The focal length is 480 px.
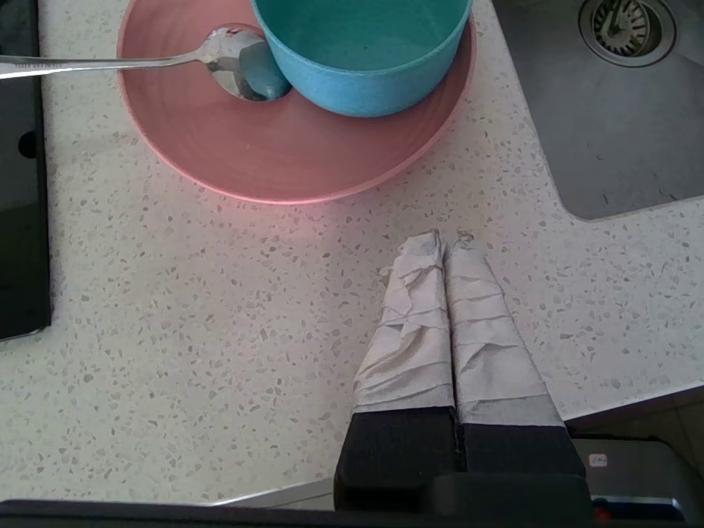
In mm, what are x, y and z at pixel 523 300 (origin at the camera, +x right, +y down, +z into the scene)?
(90, 19, 242)

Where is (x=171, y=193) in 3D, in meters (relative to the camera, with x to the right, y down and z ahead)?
(-0.099, -0.039, 0.273)

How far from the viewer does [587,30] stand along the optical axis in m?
0.28

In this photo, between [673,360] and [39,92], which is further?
[39,92]

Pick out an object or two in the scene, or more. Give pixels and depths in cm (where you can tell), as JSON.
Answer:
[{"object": "thin silver spoon", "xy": [67, 65]}, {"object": "wide pink round plate", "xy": [251, 147], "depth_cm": 26.3}, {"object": "teal-blue round bowl", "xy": [361, 51]}]

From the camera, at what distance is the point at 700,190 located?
249mm

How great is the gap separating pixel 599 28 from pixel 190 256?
0.916ft

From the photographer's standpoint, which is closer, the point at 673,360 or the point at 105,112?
the point at 673,360

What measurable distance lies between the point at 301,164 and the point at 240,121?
0.151 feet

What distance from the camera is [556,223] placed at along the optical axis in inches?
9.89

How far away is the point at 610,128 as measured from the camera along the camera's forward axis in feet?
0.86

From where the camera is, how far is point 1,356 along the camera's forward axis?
0.26 m

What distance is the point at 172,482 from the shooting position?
0.23m

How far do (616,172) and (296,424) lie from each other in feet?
0.72

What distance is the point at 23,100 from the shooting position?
0.963 feet

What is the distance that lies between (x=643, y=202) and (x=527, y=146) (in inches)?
2.79

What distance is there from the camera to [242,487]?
0.740ft
